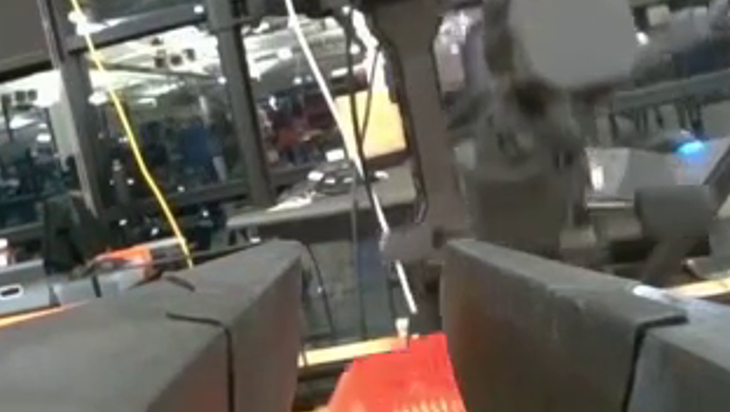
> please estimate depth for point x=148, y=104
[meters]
2.59 meters
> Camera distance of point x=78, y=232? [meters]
1.99 meters
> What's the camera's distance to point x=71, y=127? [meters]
2.53 meters
